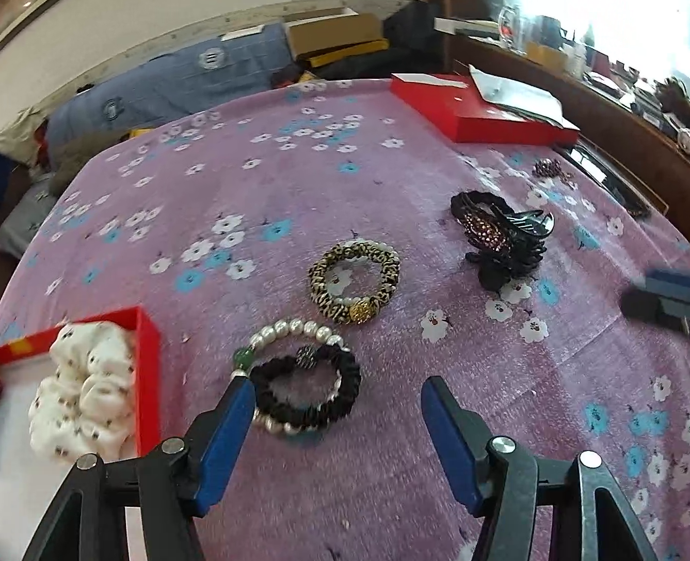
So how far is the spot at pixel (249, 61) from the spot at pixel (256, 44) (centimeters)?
It's about 9 centimetres.
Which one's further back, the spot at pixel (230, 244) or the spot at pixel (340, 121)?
The spot at pixel (340, 121) lies farther out.
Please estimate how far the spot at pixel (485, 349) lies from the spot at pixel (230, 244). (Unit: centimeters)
Straight line: 20 centimetres.
